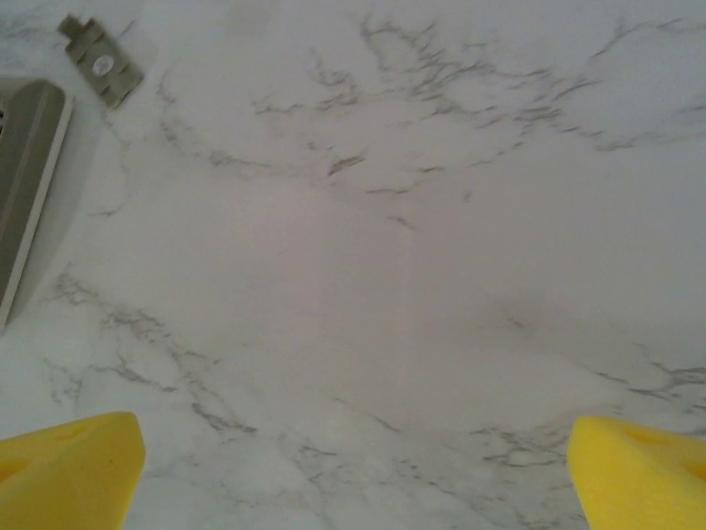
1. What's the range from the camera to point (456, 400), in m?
0.140 m
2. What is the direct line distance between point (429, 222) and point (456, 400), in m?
0.061 m
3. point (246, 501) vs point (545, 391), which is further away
point (246, 501)
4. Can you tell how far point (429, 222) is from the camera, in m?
0.154 m
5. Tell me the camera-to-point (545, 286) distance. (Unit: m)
0.138 m
